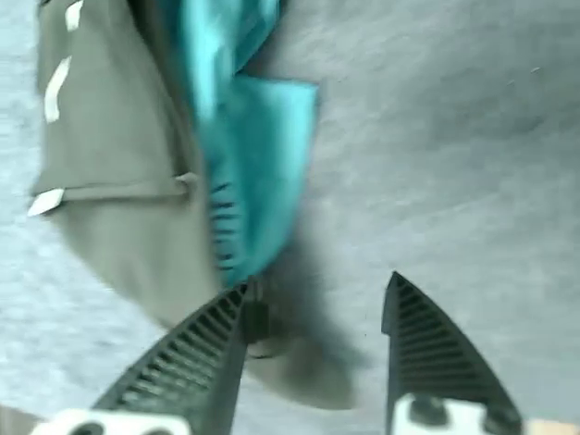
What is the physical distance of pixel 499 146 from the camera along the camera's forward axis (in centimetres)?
19.3

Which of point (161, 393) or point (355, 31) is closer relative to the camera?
point (161, 393)

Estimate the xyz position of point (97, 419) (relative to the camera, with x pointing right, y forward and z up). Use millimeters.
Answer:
(-33, 73, -35)

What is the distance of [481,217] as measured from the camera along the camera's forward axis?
20.2 centimetres

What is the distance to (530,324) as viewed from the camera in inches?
8.59

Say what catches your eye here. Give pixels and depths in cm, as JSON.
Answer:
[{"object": "olive garment", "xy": [108, 170], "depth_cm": 19.5}, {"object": "crumpled teal shirt", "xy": [251, 151], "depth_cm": 20.6}]

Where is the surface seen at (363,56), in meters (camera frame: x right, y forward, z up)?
(0.034, 0.198, 0.075)

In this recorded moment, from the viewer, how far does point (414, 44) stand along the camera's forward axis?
19.3 centimetres

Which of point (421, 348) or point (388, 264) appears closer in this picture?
point (421, 348)

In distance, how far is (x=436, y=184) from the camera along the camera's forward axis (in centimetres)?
20.2

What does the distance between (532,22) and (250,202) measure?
149 millimetres

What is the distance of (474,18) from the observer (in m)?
0.19

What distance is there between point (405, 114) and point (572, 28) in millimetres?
76

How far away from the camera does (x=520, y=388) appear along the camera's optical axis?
0.23 meters

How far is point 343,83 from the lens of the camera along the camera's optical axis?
20.1 centimetres

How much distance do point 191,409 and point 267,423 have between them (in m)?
0.20

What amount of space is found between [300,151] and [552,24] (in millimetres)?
122

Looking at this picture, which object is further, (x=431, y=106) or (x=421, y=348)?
(x=431, y=106)
